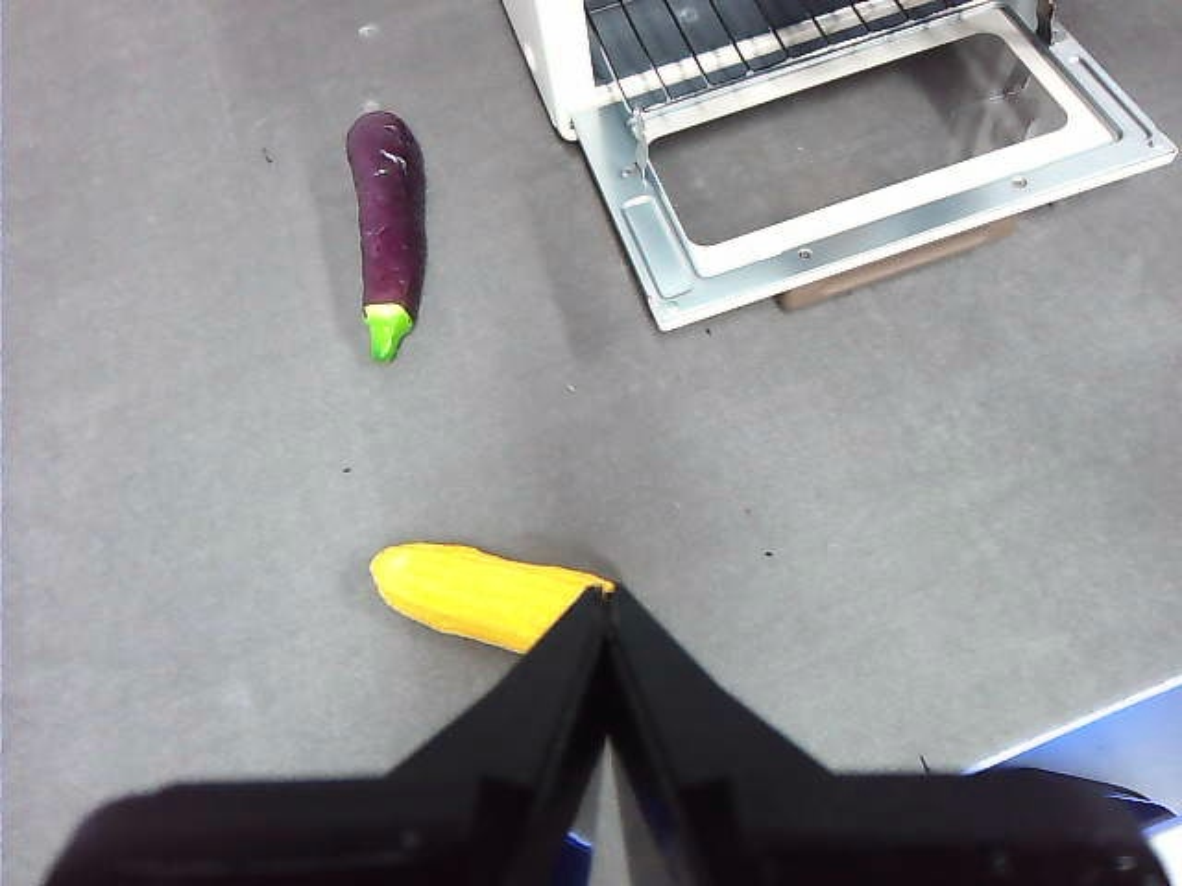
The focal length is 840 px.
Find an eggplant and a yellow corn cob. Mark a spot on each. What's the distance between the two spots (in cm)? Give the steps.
Eggplant: pixel (383, 152), depth ≈ 51.5 cm
Yellow corn cob: pixel (457, 589), depth ≈ 39.4 cm
Offset in the image plane ≈ 25.6 cm
Depth offset = 51.5 - 39.4 = 12.1 cm
Straight-line distance = √(offset in the image plane² + depth offset²) = √(25.6² + 12.1²) = 28.3 cm
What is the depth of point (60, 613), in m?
0.46
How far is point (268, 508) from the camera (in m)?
0.47
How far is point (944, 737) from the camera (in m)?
0.39
